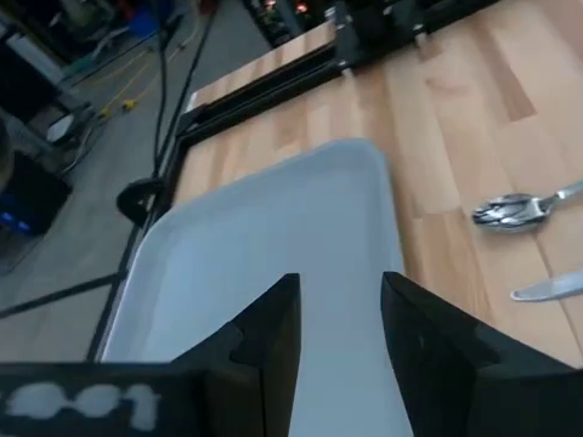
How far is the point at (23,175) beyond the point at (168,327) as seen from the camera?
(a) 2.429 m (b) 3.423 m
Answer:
a
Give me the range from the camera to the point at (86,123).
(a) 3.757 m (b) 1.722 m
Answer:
a
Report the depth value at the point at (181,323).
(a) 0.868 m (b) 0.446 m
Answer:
b
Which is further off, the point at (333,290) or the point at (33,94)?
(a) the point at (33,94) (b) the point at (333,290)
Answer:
a
